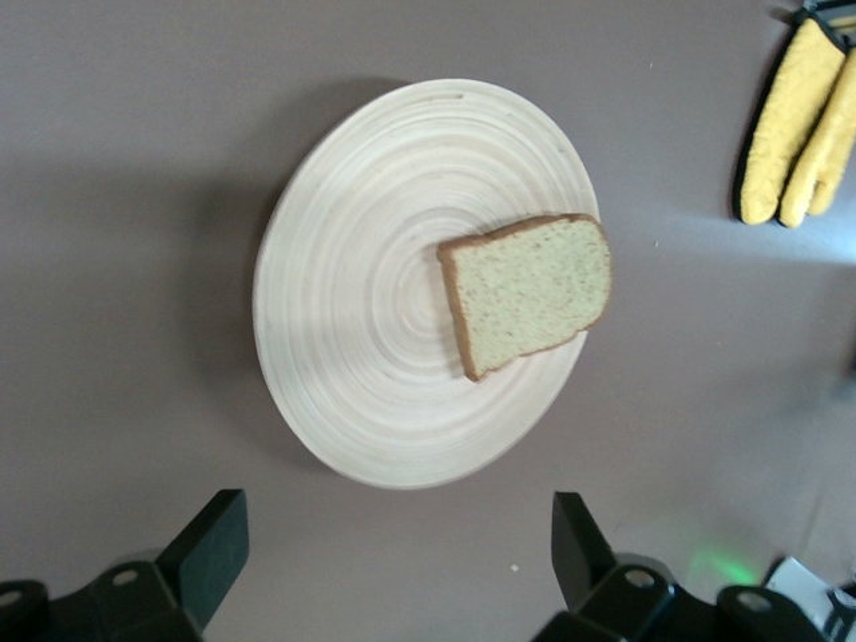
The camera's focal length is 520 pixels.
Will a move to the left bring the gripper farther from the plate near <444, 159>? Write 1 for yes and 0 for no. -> 1
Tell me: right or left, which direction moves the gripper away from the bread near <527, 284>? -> Left.
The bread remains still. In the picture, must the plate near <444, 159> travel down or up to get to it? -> Down.
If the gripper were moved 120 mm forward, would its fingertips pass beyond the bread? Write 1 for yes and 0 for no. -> 0
